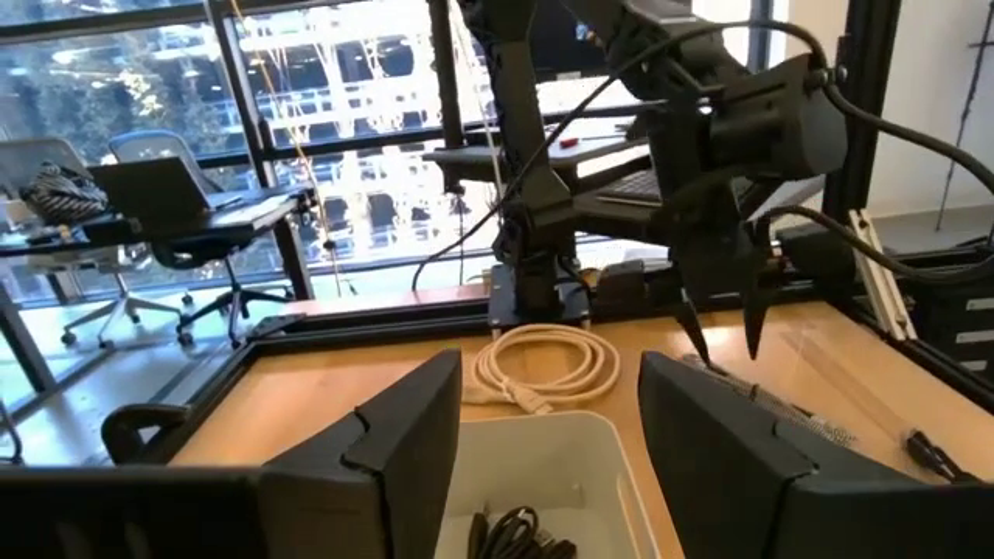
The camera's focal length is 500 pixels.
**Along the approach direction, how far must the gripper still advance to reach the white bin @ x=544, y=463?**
0.196 metres

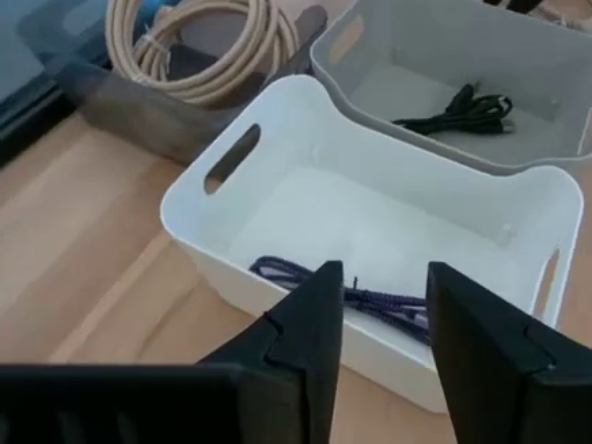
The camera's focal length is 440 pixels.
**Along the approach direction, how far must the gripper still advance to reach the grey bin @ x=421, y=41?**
0.324 metres

